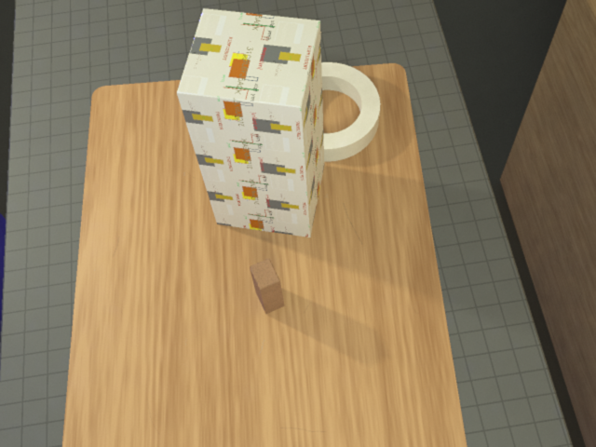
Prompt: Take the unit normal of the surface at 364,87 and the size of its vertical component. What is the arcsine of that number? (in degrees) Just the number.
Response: 90

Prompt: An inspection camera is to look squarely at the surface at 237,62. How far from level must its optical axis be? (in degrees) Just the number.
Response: 90

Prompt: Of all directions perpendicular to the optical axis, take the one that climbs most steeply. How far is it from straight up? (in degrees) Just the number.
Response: 62

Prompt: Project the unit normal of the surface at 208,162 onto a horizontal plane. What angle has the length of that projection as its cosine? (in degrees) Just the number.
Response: 0

